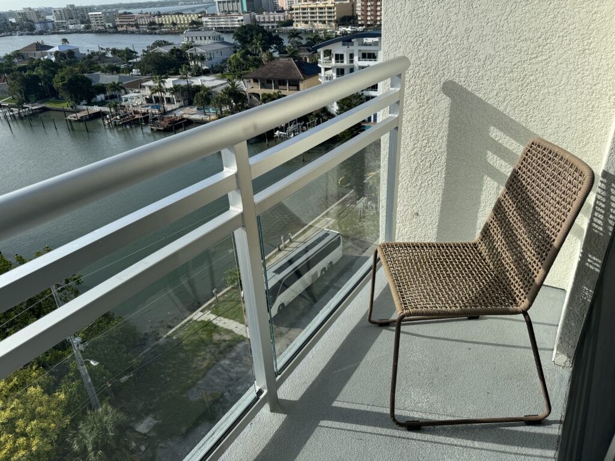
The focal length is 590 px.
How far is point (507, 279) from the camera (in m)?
1.884
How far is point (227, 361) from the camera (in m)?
1.740
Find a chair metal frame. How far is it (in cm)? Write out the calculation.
Pixel: (452, 421)
Edges: (367, 319), (545, 416)
Size in pixels = √((545 − 367)² + (416 − 319)²) = 203 px
Actual size ≈ 63.2 cm
Distance from the camera = focal length × actual size ÷ size in pixels = 590 × 63.2 ÷ 203 = 183.7 cm
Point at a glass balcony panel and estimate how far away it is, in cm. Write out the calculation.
Pixel: (321, 247)
Edges: (278, 366), (359, 125)
Size in pixels = √((359 − 278)² + (366 − 125)²) = 254 px
Actual size ≈ 90.7 cm
Distance from the camera = focal length × actual size ÷ size in pixels = 590 × 90.7 ÷ 254 = 210.7 cm
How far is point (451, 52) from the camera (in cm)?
222.0
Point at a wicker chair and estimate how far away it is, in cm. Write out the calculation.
Pixel: (490, 259)
Edges: (392, 418), (577, 158)
Size in pixels = √((577 − 392)² + (418 − 158)²) = 319 px
Actual size ≈ 101.5 cm
Distance from the camera = focal length × actual size ÷ size in pixels = 590 × 101.5 ÷ 319 = 187.7 cm
